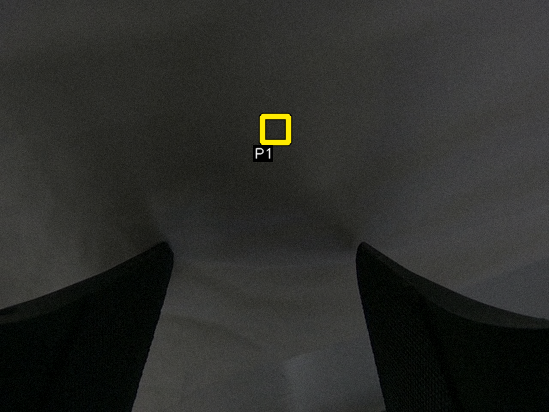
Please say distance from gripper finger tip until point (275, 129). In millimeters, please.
54 mm

